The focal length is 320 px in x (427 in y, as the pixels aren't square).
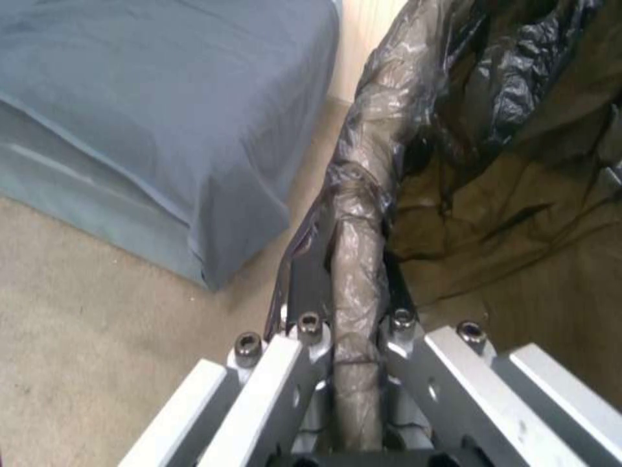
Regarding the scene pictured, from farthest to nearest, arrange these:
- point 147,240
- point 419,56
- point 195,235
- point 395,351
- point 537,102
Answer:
point 147,240, point 195,235, point 537,102, point 419,56, point 395,351

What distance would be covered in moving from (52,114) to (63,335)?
1.022 feet

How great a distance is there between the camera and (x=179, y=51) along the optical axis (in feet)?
1.943

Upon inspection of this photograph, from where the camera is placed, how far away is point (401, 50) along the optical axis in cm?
14.4

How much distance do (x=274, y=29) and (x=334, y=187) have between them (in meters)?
0.690

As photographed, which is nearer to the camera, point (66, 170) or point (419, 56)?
point (419, 56)

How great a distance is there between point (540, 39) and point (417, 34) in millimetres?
69

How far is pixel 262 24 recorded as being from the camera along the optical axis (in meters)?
0.732

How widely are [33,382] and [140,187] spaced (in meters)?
0.345

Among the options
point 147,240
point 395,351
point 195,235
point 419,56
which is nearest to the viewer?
point 395,351

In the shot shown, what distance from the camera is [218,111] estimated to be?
19.62 inches

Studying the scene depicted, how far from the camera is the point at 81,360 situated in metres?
0.573

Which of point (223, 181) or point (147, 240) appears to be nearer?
point (223, 181)

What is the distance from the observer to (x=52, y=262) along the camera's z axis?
2.208 feet

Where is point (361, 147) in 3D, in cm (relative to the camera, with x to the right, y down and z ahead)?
(2.1, -2.8, 13.1)

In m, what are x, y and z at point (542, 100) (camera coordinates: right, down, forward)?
(0.131, -0.058, 0.178)

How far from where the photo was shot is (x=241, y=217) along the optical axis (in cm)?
50.8

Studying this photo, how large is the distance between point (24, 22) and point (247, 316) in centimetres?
57.0

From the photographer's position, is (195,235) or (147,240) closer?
(195,235)

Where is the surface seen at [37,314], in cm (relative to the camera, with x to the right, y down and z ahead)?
(-52.6, 11.2, 60.7)

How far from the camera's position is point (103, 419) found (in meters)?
0.526

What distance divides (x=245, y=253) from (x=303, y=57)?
35.6 cm

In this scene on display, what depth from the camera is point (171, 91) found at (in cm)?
51.1
